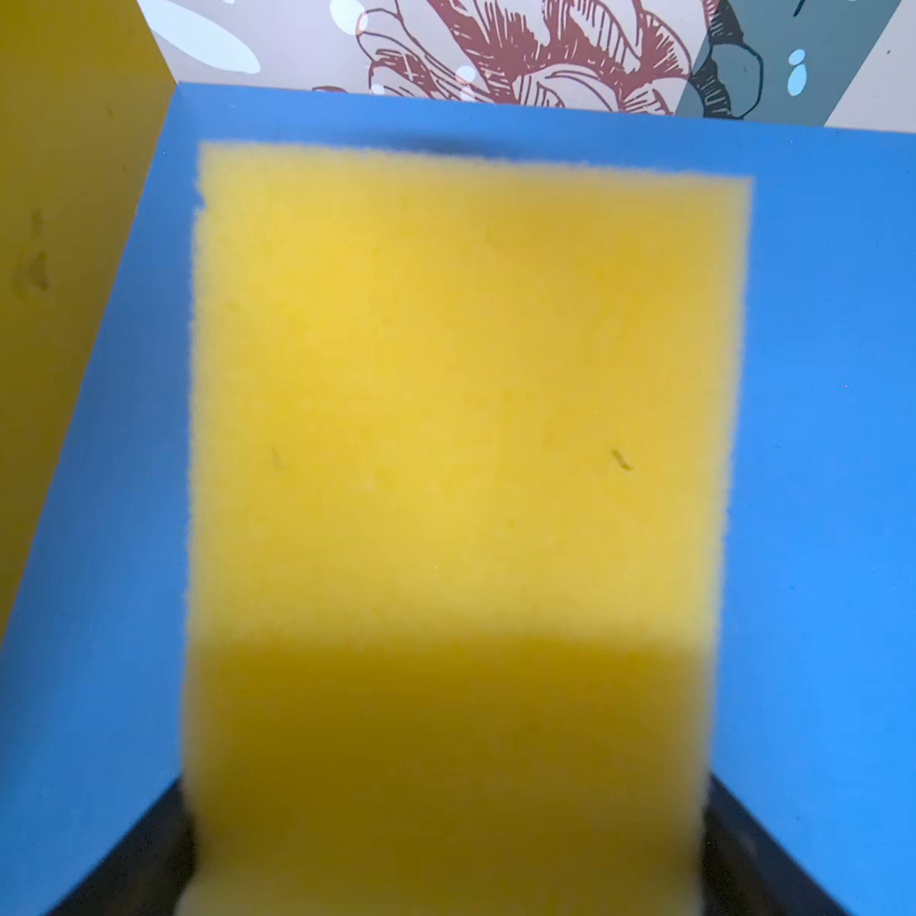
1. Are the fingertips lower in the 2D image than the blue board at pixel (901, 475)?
Yes.
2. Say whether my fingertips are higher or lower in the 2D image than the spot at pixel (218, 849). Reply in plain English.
In the 2D image, the fingertips appear higher than the spot at pixel (218, 849).
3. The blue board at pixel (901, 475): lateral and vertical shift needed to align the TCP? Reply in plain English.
I'd say 10.4 cm to the right and 3.1 cm up.
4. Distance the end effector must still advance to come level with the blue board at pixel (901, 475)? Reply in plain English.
3.7 cm.
